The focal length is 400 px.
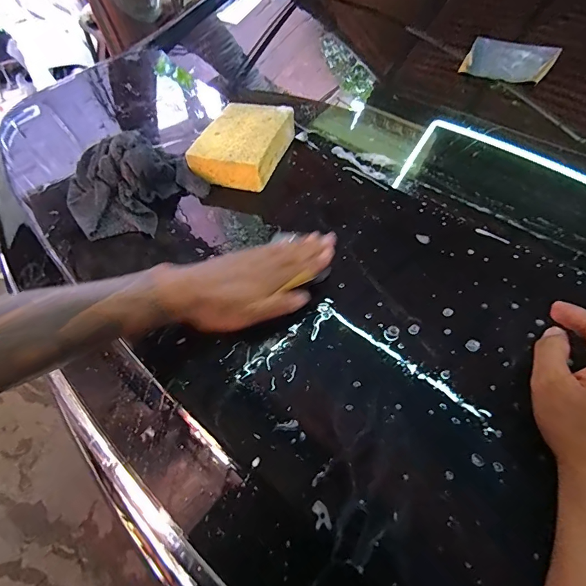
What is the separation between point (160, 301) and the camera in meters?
0.359

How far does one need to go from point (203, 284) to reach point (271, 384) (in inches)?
4.49

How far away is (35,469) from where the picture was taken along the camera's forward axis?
145.8 cm

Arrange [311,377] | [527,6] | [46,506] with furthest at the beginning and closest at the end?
[527,6]
[46,506]
[311,377]

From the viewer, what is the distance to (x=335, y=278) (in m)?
0.431

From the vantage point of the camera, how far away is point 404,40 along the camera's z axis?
1633 mm

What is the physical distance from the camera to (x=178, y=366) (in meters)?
0.392

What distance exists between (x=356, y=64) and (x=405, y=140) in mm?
1648

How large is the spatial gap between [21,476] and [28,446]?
4.27 inches

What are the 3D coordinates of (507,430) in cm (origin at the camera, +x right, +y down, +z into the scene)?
(17.9, 11.5, 33.2)

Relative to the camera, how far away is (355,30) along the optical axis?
151.0 centimetres

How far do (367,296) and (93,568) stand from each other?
140.2cm

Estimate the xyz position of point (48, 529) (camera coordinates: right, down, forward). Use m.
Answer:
(-0.819, 0.793, 1.334)

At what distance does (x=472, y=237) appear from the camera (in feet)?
1.564

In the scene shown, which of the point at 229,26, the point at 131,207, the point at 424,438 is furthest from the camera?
the point at 229,26

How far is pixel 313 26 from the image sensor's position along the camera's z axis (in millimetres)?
1557

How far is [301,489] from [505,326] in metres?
0.250

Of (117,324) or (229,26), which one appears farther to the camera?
(229,26)

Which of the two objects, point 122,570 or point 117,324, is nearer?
point 117,324

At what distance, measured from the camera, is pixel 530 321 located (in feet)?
1.309

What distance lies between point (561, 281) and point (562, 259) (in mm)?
35

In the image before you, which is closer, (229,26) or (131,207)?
(131,207)

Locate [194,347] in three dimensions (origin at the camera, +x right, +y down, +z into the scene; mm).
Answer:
(-98, 55, 399)
